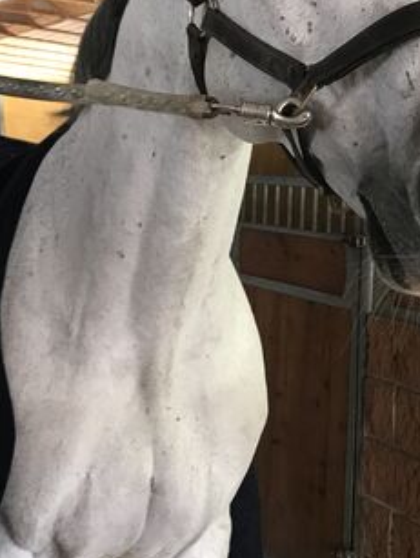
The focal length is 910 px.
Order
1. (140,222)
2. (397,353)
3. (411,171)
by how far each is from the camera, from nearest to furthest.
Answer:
1. (411,171)
2. (140,222)
3. (397,353)

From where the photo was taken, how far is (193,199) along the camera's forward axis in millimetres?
1079

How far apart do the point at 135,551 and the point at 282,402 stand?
1.46 meters

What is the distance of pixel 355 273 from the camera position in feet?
7.82

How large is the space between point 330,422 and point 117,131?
1583 mm

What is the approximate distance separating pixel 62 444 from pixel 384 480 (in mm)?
1329

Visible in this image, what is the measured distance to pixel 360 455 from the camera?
2.41 m

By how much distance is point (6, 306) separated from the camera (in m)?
1.26

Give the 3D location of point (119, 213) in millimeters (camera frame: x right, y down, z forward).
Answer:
(-112, -82, 1134)

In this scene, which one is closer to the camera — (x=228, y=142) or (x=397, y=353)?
(x=228, y=142)

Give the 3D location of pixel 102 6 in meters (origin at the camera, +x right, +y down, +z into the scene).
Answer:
(-0.15, -0.37, 1.21)

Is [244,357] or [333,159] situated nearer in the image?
[333,159]

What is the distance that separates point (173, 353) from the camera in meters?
1.19

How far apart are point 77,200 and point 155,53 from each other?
242mm

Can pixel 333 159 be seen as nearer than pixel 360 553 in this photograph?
Yes

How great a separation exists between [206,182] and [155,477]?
41 cm

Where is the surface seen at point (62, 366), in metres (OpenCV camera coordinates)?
(-0.19, 0.11, 1.20)

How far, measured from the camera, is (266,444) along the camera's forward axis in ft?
9.26

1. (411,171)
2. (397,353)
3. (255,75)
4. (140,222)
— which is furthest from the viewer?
(397,353)

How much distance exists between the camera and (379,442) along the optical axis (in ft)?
7.66

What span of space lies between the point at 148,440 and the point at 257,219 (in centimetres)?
173

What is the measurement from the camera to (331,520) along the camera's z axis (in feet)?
8.31

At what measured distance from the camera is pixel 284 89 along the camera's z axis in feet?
2.87
